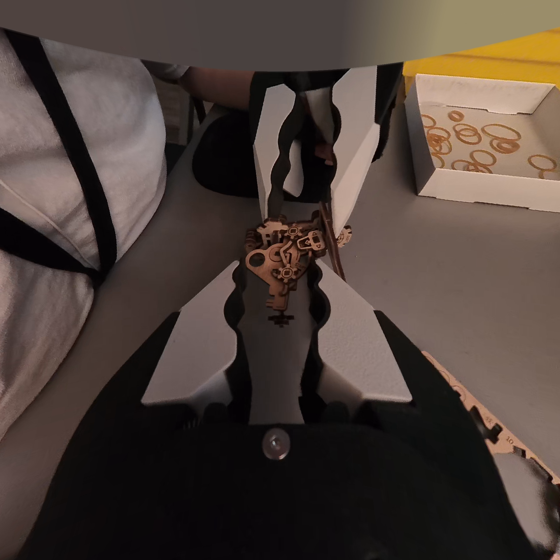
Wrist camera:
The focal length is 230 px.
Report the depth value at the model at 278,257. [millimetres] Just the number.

140

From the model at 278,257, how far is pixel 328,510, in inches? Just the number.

4

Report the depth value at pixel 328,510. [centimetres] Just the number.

4

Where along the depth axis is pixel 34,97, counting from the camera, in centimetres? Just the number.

13

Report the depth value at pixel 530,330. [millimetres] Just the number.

182

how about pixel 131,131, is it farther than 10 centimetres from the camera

yep

